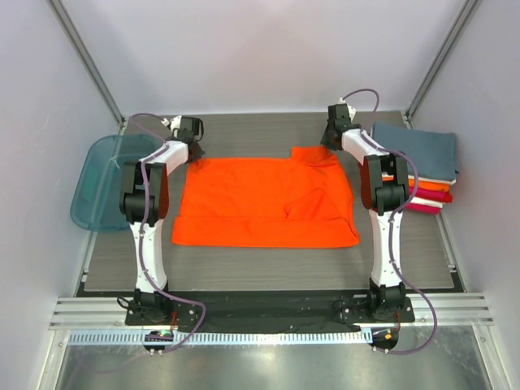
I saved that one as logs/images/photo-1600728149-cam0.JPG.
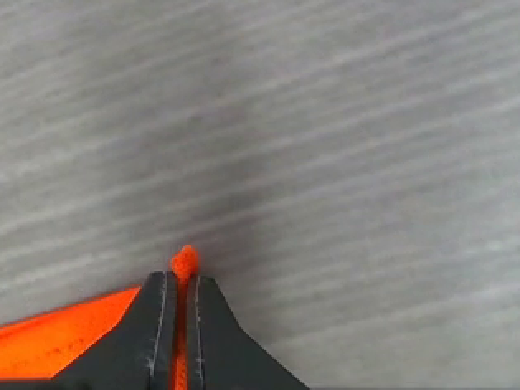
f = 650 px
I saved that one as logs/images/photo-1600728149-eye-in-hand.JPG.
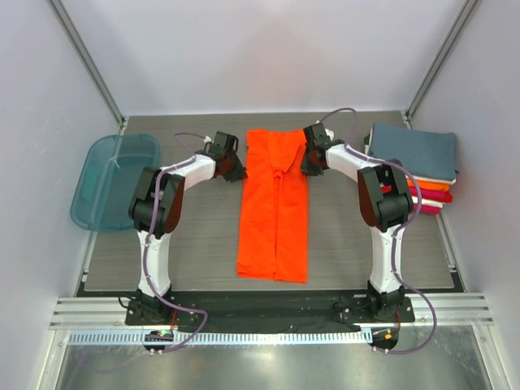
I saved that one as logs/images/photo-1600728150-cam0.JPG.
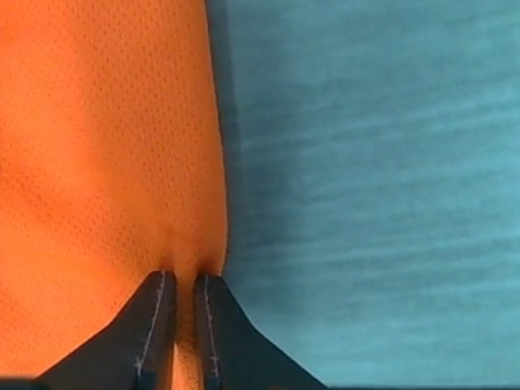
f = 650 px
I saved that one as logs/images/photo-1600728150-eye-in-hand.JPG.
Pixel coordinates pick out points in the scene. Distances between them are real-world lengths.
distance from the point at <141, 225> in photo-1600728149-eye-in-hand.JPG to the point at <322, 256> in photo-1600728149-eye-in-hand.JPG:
0.043 m
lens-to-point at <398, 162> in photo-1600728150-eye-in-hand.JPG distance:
0.135 m
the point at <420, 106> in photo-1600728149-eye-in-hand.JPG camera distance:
0.143 m
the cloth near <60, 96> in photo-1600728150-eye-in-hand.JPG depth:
0.132 m
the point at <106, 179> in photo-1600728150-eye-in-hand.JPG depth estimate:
0.134 m
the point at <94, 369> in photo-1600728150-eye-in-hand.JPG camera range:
0.086 m
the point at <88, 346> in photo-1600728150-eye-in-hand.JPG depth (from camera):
0.096 m
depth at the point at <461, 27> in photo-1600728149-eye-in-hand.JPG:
0.140 m
